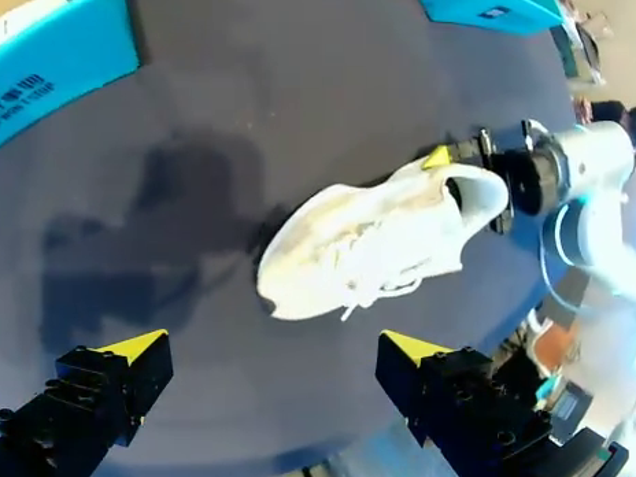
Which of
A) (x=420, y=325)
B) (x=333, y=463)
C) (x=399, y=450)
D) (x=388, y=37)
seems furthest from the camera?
(x=333, y=463)

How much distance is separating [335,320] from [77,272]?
1.015 ft

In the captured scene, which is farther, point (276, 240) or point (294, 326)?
point (294, 326)

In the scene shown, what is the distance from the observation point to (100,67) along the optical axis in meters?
0.172

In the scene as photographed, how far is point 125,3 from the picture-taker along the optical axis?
0.598ft

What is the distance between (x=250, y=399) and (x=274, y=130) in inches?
13.09

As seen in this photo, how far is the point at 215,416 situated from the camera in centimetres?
32.3

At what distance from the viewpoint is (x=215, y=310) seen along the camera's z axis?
29.6 centimetres

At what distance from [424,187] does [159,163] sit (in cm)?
25.7

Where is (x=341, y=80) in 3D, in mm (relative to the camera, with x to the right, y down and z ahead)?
(33, -180, 298)

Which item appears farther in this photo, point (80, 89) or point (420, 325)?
point (420, 325)

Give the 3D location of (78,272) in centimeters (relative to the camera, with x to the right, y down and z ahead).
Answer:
(-25.3, 4.0, 23.1)

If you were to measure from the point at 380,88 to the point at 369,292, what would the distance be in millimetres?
241

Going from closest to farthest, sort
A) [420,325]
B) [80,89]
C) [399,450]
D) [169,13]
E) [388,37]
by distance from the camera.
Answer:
[80,89], [169,13], [388,37], [420,325], [399,450]

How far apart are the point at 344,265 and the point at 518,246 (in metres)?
0.460

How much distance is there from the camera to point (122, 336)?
26.1 centimetres

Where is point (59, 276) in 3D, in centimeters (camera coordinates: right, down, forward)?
(-27.9, 4.6, 22.2)

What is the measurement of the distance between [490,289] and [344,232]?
1.256 feet

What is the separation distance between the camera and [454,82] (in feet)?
1.181

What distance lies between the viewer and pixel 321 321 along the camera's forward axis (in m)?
0.346

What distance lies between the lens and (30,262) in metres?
0.204

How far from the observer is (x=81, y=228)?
0.741 ft

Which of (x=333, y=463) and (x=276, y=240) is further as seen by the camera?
(x=333, y=463)
